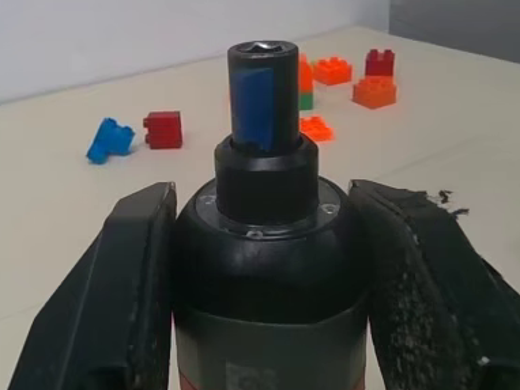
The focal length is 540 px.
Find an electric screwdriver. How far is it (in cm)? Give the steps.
Pixel: (266, 272)
Opposite edges: (177, 258), (364, 258)
Size in pixels = 364 − 177 = 187 px
Physical size ≈ 2.9 cm
Depth = focal length × physical size / size in pixels = 540 × 2.9 / 187 = 8.4 cm
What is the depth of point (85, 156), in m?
0.50
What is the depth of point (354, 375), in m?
0.09
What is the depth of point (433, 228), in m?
0.07
